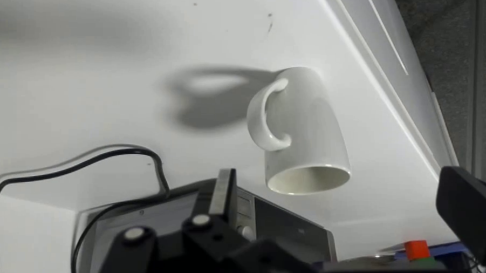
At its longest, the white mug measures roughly 10.8 cm.
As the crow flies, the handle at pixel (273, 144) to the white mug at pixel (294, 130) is 2.8 cm.
